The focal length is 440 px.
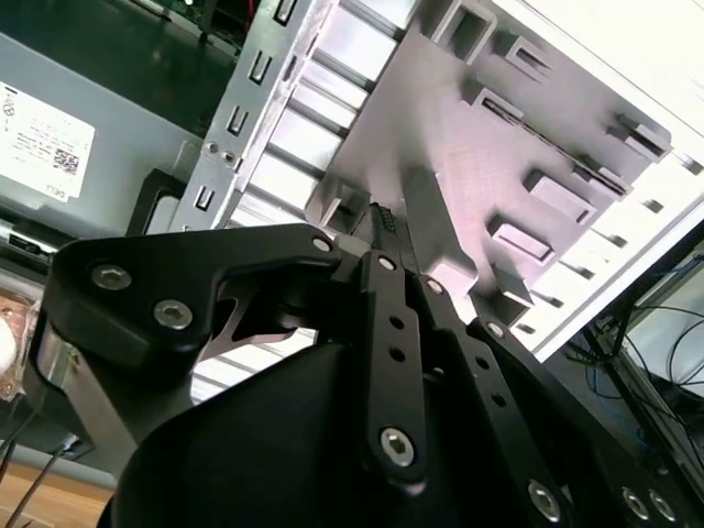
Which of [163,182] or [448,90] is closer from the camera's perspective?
[163,182]

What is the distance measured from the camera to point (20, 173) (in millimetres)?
193

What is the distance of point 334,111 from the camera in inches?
13.00

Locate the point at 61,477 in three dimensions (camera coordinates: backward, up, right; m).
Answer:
(-0.821, -0.413, -0.552)

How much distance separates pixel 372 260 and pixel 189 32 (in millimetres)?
262

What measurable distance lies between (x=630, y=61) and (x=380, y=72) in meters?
0.178

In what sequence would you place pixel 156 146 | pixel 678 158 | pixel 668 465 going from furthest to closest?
pixel 668 465 > pixel 678 158 > pixel 156 146

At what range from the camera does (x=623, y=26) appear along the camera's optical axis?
294 millimetres

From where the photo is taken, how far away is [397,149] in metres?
0.339

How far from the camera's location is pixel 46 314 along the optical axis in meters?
0.075

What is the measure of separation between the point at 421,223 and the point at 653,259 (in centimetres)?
25.5

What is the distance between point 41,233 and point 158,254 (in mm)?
160

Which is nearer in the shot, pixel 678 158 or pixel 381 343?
pixel 381 343

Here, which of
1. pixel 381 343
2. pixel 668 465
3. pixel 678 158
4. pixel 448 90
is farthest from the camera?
pixel 668 465

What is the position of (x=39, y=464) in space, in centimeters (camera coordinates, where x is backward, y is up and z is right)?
(-80.4, -38.0, -58.2)

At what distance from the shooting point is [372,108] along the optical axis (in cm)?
32.3

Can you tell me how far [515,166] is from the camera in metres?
0.343

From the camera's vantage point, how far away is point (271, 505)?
0.056 metres

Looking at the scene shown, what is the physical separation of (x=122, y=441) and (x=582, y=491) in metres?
0.083

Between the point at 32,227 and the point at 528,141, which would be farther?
the point at 528,141

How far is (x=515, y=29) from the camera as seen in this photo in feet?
0.960

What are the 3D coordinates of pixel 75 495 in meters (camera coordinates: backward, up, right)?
(-0.817, -0.444, -0.522)

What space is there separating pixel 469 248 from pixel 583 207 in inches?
3.78
